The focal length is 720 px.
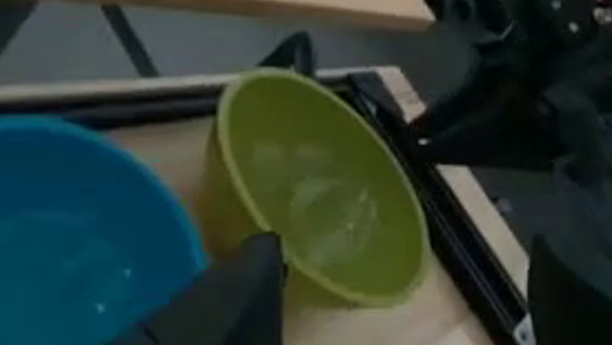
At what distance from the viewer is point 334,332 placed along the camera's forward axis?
54.3cm

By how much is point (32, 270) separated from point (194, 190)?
16.1 cm

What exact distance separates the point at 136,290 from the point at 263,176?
0.538ft

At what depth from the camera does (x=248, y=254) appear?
0.318 feet

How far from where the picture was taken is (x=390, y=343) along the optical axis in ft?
1.904

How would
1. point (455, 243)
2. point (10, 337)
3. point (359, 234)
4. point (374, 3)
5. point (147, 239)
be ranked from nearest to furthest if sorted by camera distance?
1. point (10, 337)
2. point (147, 239)
3. point (359, 234)
4. point (455, 243)
5. point (374, 3)

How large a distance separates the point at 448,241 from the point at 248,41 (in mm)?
1732

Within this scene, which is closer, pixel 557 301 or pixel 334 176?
pixel 557 301

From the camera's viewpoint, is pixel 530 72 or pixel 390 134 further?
pixel 390 134

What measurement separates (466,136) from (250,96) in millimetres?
153

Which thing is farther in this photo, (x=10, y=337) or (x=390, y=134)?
(x=390, y=134)

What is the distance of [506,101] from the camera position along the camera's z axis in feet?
1.569

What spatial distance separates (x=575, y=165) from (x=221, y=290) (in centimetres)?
37.7

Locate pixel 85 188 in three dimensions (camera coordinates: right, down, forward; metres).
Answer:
(-0.118, 0.008, 0.397)

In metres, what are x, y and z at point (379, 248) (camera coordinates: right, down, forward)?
(0.055, 0.056, 0.538)

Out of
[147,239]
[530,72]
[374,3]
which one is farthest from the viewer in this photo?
[374,3]

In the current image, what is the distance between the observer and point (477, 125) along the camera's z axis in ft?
1.493

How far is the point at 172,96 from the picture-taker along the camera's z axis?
0.547 metres

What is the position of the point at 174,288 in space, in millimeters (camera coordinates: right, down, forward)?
(-69, 61, 389)

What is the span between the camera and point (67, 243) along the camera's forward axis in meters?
0.395

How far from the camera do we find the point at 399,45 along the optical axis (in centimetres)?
327.6

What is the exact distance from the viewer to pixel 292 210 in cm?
54.1

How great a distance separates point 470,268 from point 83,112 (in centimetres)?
40.6
